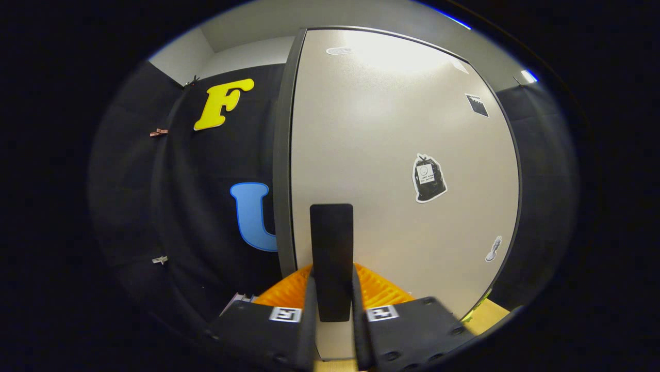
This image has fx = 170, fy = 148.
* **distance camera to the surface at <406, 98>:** 15 centimetres
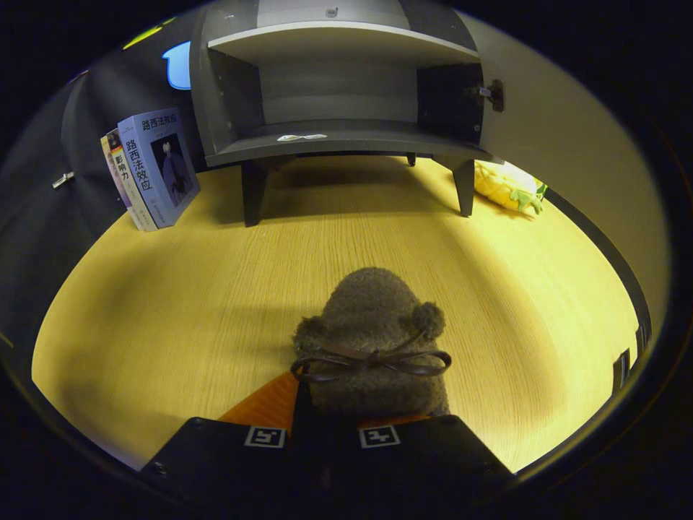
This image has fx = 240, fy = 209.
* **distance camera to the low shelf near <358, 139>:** 23 centimetres
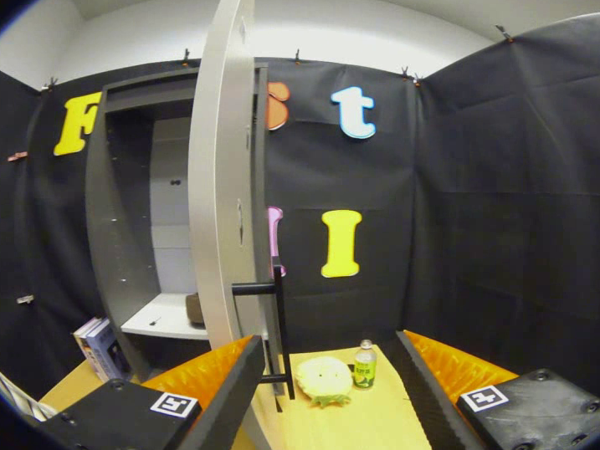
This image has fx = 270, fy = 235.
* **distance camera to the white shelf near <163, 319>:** 55 centimetres
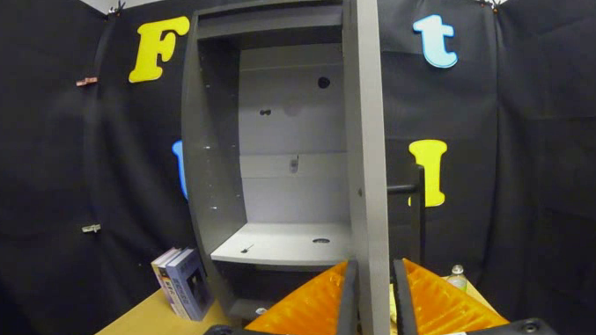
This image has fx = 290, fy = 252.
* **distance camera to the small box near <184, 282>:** 71 centimetres
